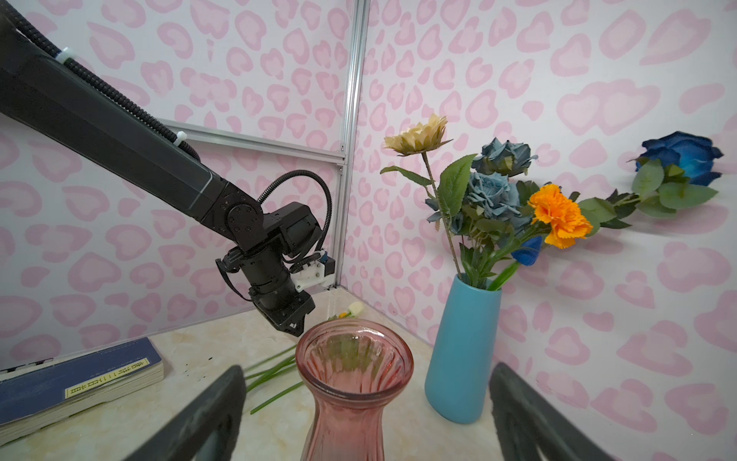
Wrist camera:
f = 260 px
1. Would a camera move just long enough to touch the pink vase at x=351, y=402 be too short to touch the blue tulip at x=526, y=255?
Yes
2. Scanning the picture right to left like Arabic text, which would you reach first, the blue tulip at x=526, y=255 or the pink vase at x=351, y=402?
The blue tulip
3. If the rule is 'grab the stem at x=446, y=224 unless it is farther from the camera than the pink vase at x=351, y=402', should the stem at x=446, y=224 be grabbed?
No
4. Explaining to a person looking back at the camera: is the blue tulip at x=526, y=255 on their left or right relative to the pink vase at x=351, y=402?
Left
